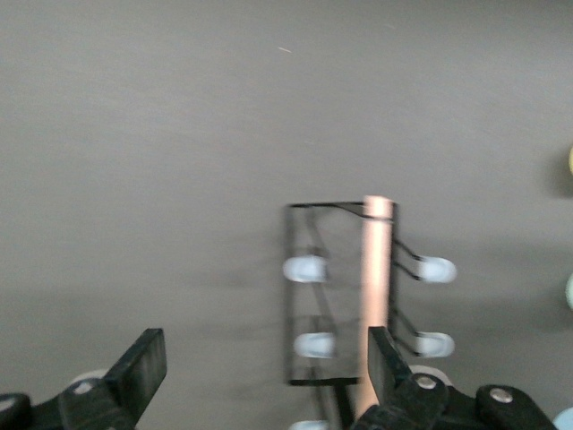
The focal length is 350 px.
Input: From the camera's point of view, is the rod near [378, 269] more than 15cm away? Answer yes or no.
Output: Yes.
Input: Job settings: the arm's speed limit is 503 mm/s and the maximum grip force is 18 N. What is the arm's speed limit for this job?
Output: The arm's speed limit is 503 mm/s.
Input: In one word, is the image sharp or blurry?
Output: Blurry
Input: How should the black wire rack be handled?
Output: Grip it gently by its frame so the thin wires don't bend.
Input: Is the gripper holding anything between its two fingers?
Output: No, nothing
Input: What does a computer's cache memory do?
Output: It keeps frequently used data close to the processor so it can be reached quickly.
